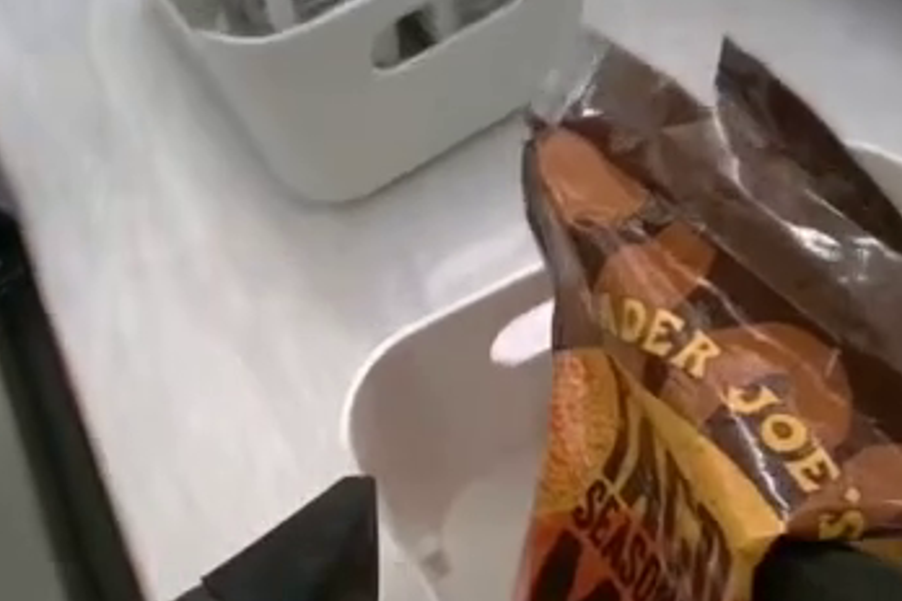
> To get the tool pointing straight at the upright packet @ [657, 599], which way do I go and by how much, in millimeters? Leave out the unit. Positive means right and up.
+11, +0
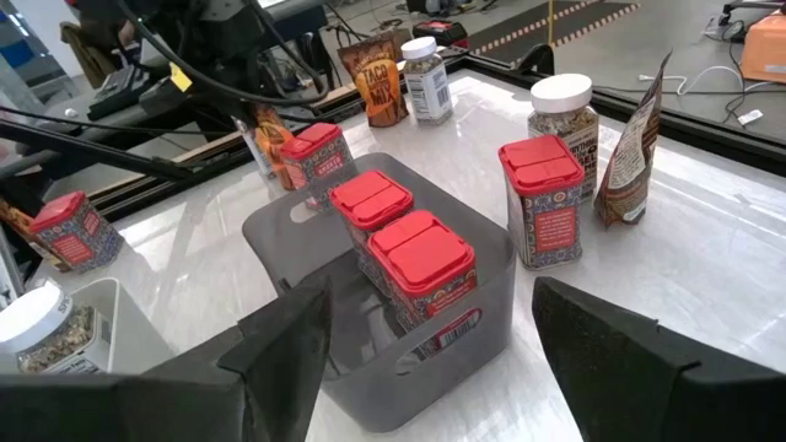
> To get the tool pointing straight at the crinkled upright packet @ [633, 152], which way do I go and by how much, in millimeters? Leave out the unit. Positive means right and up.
+167, +1
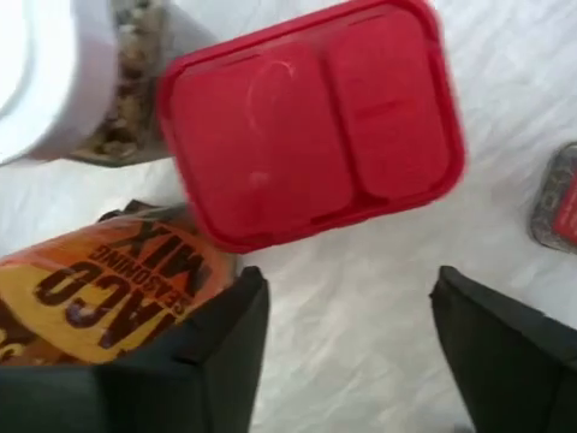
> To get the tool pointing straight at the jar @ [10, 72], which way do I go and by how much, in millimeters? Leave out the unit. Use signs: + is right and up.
-63, +57
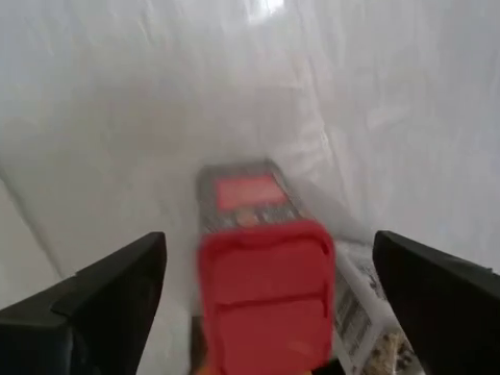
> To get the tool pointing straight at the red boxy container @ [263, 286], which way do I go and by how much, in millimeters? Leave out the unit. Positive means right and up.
-4, -8
